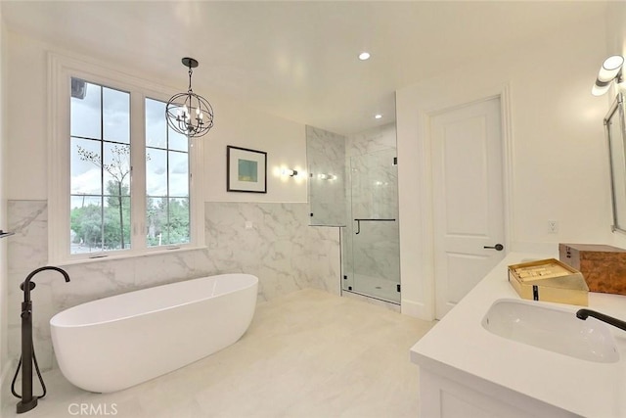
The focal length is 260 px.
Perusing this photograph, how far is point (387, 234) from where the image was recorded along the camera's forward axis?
3.93m

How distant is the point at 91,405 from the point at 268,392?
118 cm

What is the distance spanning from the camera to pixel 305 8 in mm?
1840

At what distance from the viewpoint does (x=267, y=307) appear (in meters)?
3.46

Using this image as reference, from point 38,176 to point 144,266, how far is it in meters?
1.14

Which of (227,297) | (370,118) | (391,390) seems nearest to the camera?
(391,390)

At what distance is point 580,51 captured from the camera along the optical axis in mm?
2070

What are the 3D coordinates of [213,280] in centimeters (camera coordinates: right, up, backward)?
(-114, -82, -301)

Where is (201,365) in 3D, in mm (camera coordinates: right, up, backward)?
(-932, -1314, -2197)

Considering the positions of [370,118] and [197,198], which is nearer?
[197,198]

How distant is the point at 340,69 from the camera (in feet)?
8.71

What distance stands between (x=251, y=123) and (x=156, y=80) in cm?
118

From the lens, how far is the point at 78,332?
1727 millimetres

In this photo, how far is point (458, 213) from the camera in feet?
9.12

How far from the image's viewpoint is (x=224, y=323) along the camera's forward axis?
2.38 metres

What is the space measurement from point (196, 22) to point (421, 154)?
243 cm

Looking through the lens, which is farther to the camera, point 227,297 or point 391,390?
point 227,297

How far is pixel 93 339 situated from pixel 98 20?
2.27 metres

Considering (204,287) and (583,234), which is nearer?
(583,234)

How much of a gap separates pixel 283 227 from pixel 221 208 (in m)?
1.03

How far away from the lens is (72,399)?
1.82m

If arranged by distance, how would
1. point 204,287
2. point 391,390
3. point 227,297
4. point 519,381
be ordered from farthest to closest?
1. point 204,287
2. point 227,297
3. point 391,390
4. point 519,381

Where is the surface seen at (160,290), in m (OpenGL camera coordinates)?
(-1.55, -0.83, -2.67)
